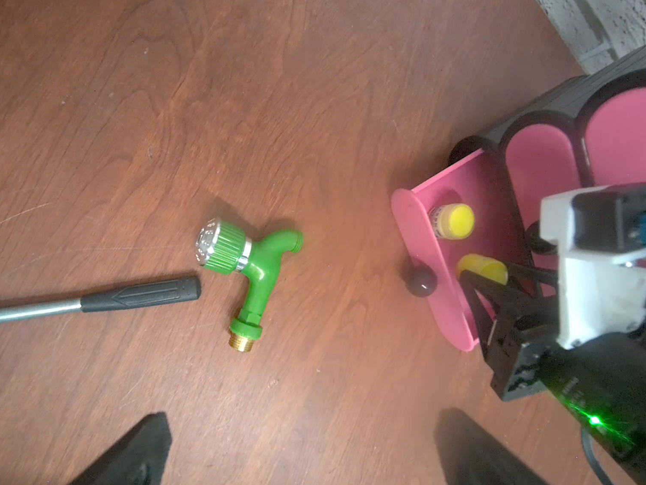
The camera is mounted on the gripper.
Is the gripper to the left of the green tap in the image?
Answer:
No.
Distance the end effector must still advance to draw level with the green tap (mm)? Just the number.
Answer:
131
